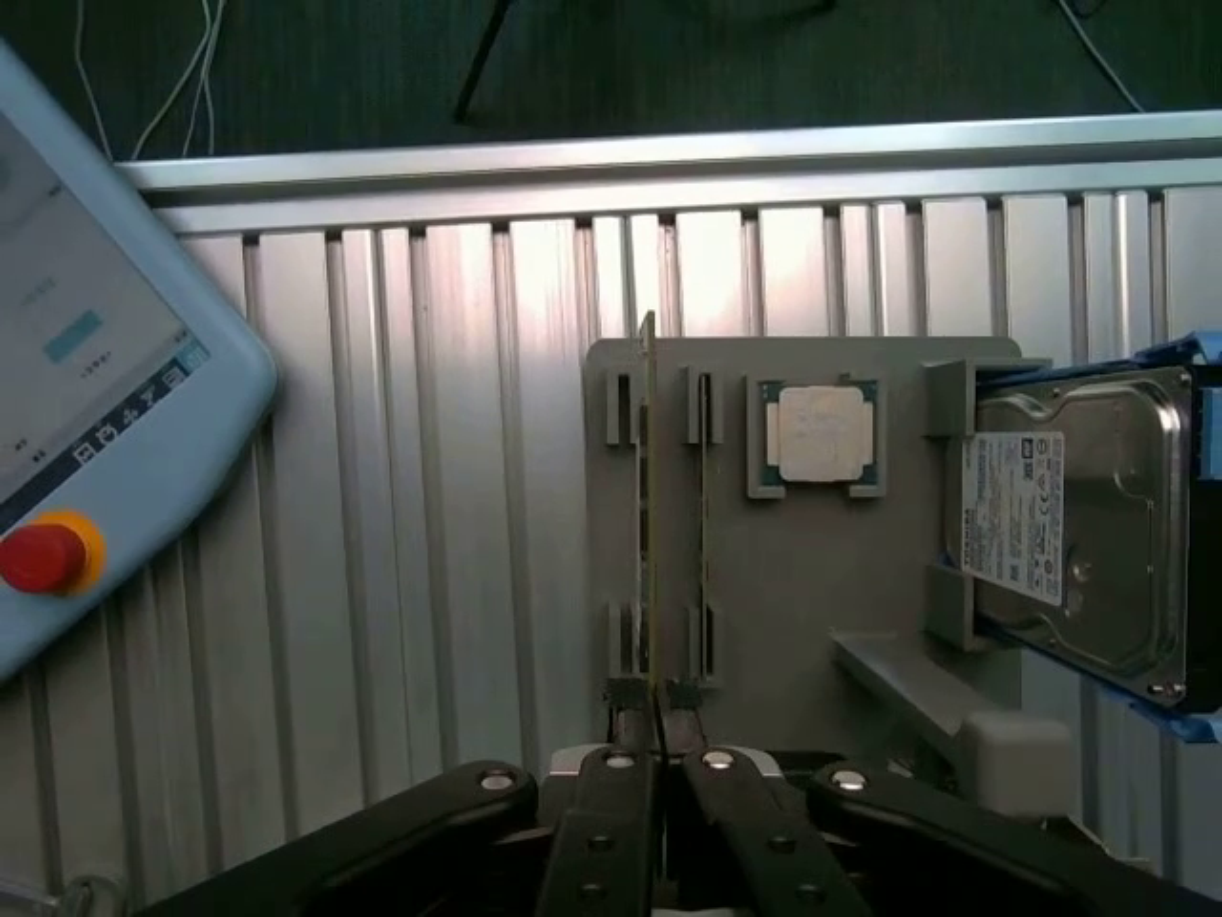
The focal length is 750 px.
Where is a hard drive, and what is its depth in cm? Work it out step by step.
Location: (1083, 507)
Edges: (1084, 369), (1084, 671)
Size in pixels = 671 - 369 = 302 px
Actual size ~ 10.3 cm
Distance = focal length * actual size / size in pixels = 750 * 10.3 / 302 = 25.6 cm
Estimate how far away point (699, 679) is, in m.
0.339
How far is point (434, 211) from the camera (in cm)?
36.0
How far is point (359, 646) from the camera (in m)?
0.365
